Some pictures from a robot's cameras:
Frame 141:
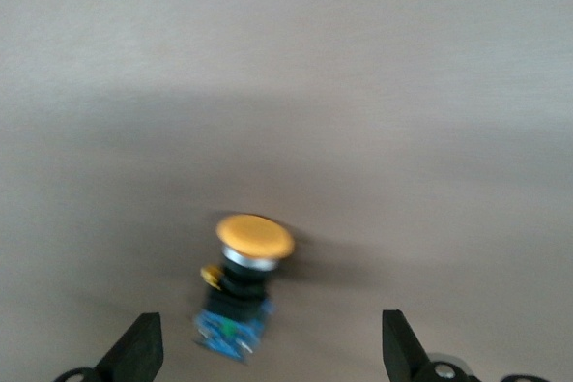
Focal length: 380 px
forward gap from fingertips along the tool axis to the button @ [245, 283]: 44 millimeters.
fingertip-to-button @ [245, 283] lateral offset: 18 millimeters left.
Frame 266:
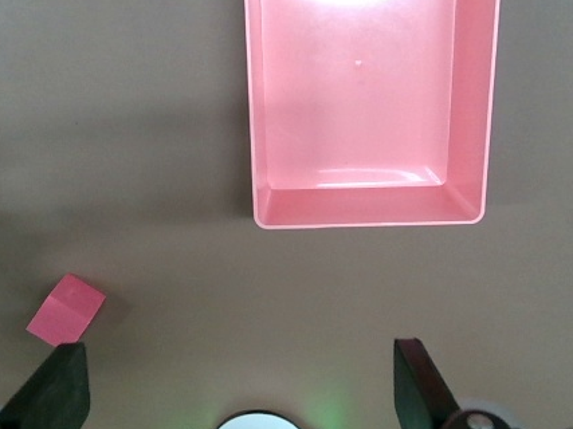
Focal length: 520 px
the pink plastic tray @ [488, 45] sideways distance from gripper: 225 millimeters right.
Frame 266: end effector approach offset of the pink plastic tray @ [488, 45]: 362 millimeters.
